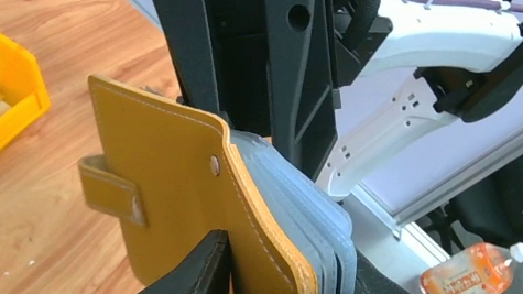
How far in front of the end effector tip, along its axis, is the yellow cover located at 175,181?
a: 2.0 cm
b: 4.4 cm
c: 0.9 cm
a

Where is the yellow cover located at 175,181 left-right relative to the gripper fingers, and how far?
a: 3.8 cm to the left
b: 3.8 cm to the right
a

